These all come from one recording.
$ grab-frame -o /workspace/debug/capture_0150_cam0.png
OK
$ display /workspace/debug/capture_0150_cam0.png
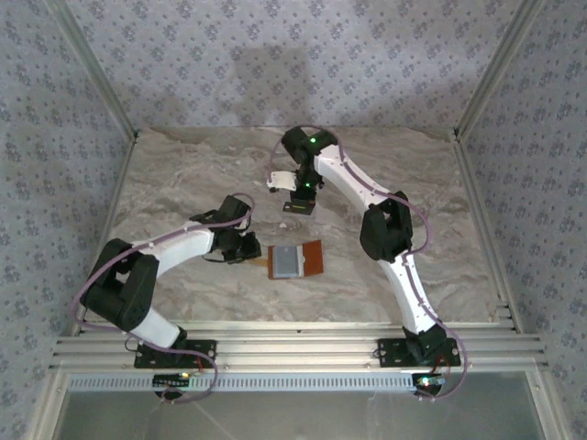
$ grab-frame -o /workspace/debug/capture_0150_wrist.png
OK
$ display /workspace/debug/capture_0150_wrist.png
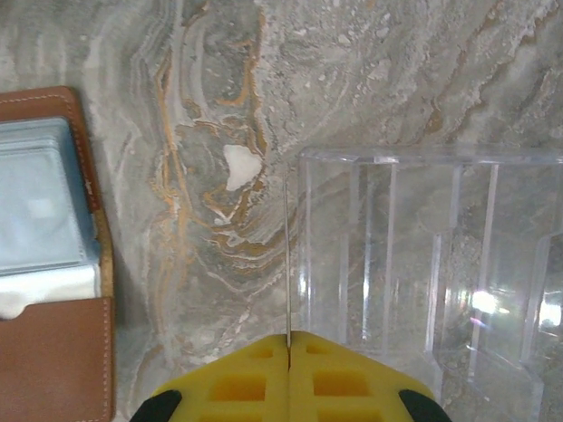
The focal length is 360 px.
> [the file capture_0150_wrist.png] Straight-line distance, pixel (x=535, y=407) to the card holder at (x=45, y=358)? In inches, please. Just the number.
9.9
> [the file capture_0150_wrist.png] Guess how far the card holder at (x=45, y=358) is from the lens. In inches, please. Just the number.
6.4
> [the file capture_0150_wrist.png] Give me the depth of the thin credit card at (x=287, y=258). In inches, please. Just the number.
6.9
